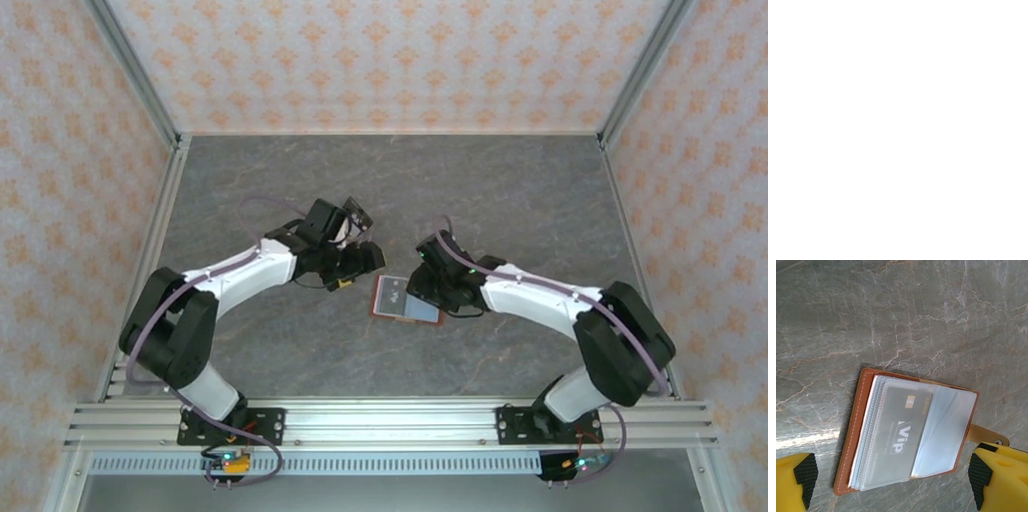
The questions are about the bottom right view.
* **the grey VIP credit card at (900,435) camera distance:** 7.0in
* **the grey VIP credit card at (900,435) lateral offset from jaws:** right: 0.3in
